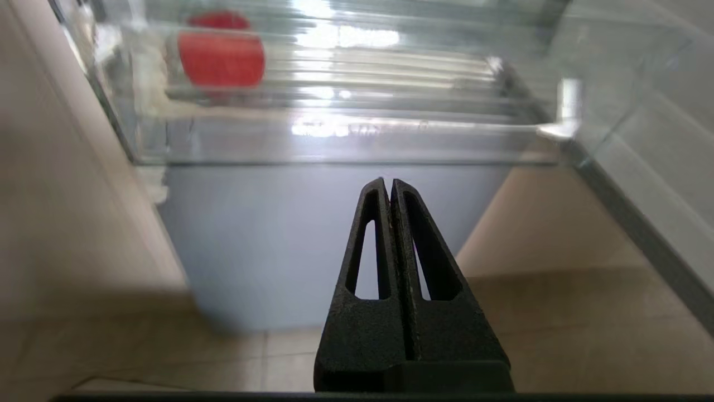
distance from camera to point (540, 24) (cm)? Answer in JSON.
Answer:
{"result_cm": 43.4}
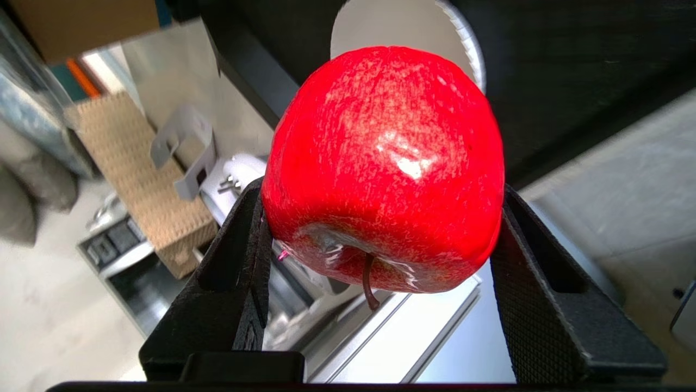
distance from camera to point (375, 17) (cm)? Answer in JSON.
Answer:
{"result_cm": 19.6}
